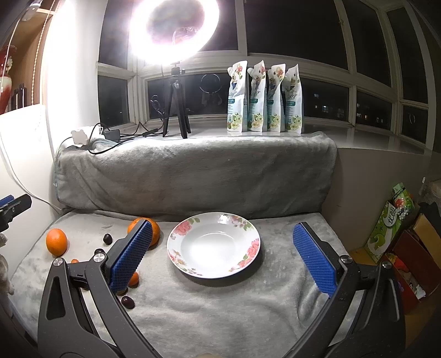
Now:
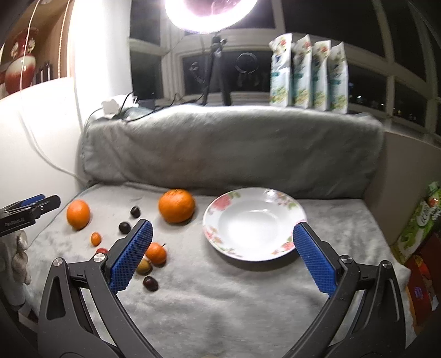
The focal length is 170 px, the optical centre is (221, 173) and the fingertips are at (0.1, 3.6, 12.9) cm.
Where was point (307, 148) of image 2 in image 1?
[259, 173]
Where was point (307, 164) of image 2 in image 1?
[260, 187]
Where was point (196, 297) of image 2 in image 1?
[167, 311]
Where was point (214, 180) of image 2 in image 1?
[175, 207]
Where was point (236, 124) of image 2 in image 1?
[191, 156]
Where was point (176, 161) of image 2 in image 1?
[140, 192]
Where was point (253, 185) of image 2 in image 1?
[211, 210]
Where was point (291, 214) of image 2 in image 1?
[246, 235]
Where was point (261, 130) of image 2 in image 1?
[213, 161]
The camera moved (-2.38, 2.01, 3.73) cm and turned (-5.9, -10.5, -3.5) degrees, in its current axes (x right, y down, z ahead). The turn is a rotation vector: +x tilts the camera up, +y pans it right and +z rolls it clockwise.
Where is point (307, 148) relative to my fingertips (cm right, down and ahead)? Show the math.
Same point in image 1: (259, 173)
Lens distortion: too large to triangulate
Depth by eye ≈ 30.4 cm
Right of the camera ≈ 17.1 cm
Down from the camera ≈ -5.1 cm
Offset = (right, down, depth) - fingertips = (17.1, -5.1, 30.4) - (0.1, 3.6, 12.9) = (17.0, -8.7, 17.5) cm
Between the fingers? no
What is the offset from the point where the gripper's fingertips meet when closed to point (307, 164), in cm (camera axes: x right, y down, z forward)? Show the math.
Same point in image 1: (260, 187)
Lens distortion: too large to triangulate
Depth by eye ≈ 31.9 cm
Right of the camera ≈ 17.8 cm
Down from the camera ≈ -1.9 cm
Offset = (right, down, depth) - fingertips = (17.8, -1.9, 31.9) - (0.1, 3.6, 12.9) = (17.7, -5.5, 19.0) cm
Between the fingers? no
